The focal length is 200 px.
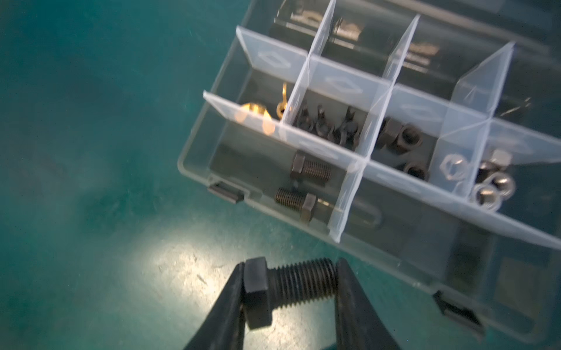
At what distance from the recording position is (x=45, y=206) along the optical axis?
9.07 inches

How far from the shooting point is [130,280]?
21.1 centimetres

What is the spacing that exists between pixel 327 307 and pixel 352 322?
0.478 feet

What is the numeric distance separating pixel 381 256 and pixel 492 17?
27.2cm

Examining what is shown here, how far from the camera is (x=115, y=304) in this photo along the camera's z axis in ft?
0.684

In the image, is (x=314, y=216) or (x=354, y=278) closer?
(x=354, y=278)

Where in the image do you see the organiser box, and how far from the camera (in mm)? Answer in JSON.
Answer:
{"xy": [194, 163], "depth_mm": 223}

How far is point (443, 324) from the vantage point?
0.181 m

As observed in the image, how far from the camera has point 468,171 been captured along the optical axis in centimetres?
15.1

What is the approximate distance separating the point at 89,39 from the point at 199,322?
1.151ft

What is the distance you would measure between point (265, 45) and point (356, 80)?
0.285 ft

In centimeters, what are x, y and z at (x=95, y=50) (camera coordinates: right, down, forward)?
(-23.8, -14.4, 25.4)

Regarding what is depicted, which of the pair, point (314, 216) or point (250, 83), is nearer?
point (314, 216)

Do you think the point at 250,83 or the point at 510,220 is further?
the point at 250,83

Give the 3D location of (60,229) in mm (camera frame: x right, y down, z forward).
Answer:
(-251, 65, 225)

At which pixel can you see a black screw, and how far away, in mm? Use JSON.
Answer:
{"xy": [303, 284], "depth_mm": 80}

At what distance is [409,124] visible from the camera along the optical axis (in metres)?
0.196

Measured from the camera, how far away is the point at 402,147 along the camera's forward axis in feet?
0.638

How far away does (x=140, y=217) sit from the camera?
0.719ft
